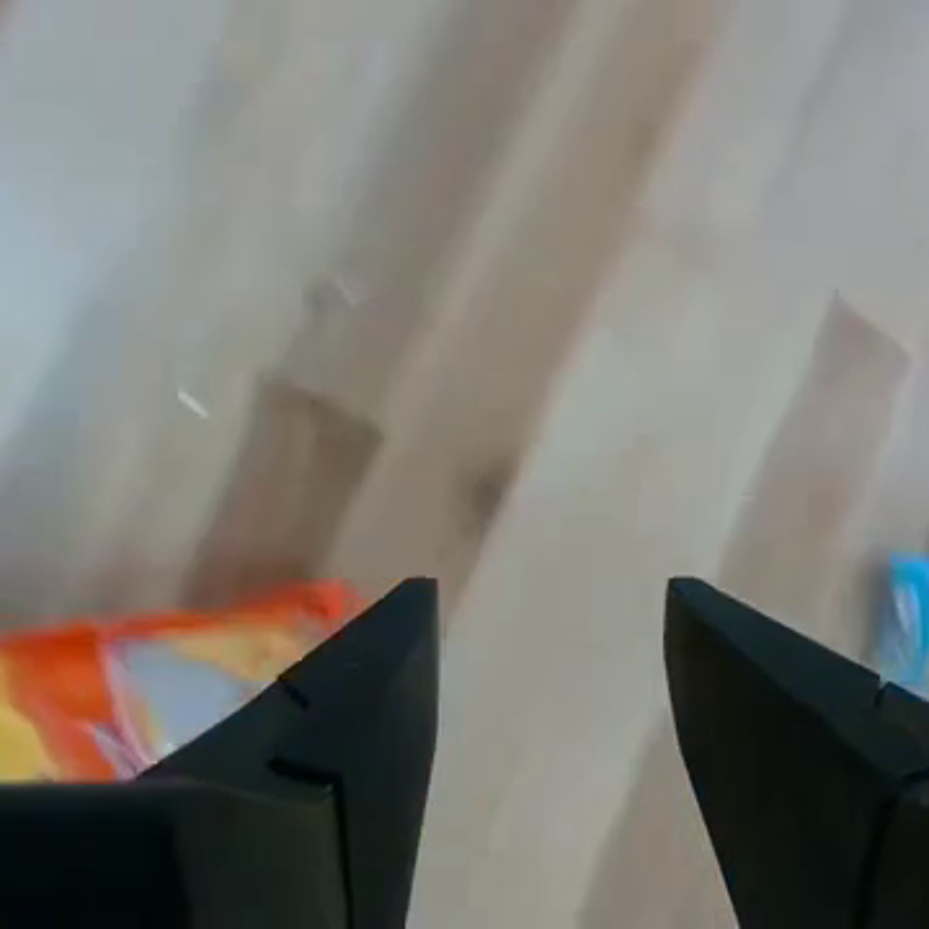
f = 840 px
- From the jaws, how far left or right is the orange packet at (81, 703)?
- Left by 100mm.
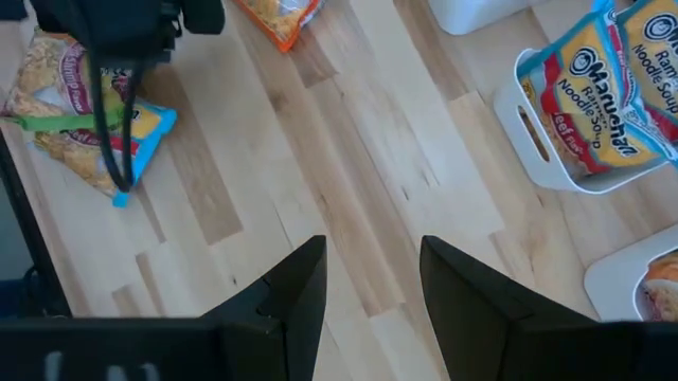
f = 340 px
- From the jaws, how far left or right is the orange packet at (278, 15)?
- Left by 84mm.
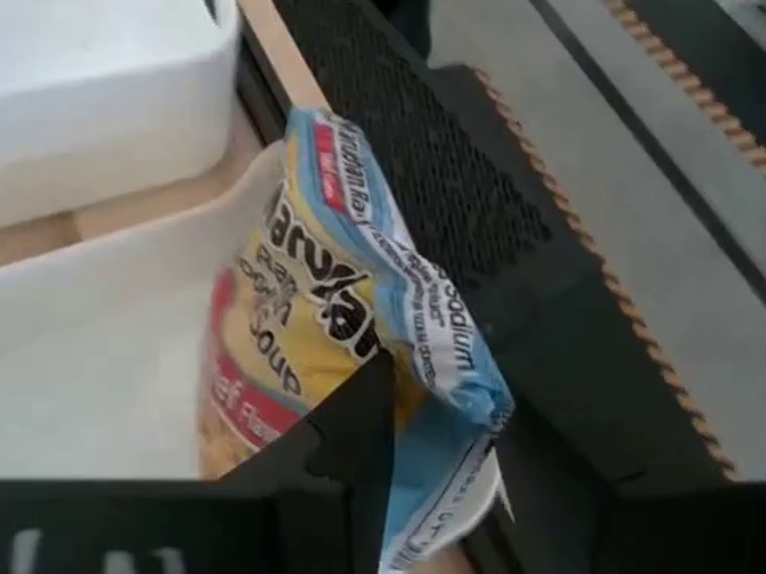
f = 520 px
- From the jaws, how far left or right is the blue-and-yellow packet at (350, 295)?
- Left by 21mm.
